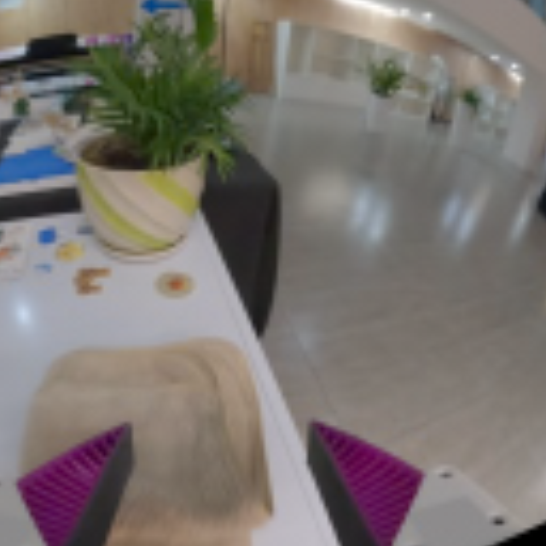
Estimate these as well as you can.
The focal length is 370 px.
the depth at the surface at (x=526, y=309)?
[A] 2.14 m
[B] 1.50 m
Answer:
A
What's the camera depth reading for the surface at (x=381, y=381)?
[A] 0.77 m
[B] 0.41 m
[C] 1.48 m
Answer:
C
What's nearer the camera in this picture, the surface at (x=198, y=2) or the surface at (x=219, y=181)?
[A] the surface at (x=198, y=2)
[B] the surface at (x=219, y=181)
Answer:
A
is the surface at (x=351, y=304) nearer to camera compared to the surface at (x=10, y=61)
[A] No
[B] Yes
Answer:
B
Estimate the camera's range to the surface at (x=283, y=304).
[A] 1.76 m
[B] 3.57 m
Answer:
A
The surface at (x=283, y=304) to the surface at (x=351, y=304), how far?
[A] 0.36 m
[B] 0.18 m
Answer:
A
